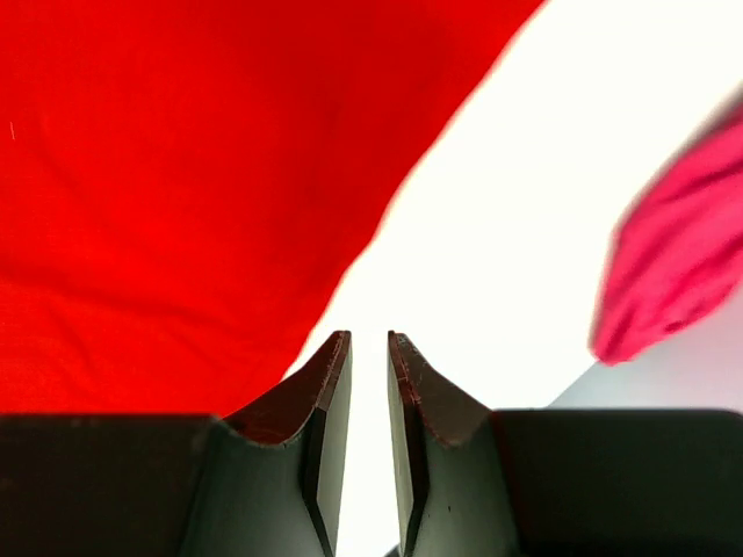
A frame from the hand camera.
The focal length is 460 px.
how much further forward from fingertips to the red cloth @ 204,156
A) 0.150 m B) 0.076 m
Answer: B
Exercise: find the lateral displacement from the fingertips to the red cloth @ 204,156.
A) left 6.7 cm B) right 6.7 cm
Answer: A
